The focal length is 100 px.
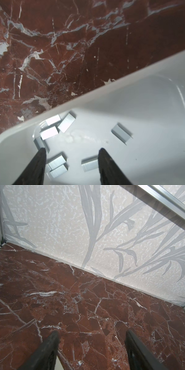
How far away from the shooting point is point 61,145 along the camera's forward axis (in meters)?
0.152

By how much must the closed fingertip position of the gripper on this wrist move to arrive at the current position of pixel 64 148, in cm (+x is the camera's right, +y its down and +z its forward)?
(-2.2, 2.9, 6.1)

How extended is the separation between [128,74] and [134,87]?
0.060ft

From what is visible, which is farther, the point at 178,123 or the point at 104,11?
the point at 178,123

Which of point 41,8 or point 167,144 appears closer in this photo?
point 41,8

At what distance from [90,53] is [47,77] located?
0.068m

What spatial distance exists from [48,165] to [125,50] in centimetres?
19.1

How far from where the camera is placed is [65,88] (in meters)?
0.144

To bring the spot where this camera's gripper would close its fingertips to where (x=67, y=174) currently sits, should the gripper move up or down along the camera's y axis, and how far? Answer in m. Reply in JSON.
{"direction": "down", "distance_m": 0.070}

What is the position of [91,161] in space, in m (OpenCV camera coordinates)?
(-0.002, 0.097, 0.159)

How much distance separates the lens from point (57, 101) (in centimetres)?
14.5

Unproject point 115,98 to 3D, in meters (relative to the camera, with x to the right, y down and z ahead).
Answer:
(0.029, 0.008, 0.151)

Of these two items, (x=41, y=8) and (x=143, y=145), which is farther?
(x=143, y=145)

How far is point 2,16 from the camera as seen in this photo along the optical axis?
4.74 inches

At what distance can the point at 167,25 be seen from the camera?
0.149m

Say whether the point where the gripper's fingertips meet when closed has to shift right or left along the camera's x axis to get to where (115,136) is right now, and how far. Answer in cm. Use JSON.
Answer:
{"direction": "right", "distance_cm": 5.2}

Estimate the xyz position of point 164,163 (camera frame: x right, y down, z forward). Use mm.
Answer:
(97, 93, 171)

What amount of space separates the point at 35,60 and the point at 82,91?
78 millimetres

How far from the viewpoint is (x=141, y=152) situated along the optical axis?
0.166m

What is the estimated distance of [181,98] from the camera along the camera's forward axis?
0.157 metres

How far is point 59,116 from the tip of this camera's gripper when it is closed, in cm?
6.3

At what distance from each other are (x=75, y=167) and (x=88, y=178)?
0.082ft

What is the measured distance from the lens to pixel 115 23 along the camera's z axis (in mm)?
141

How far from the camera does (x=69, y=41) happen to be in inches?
5.37

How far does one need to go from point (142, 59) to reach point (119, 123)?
8.4cm
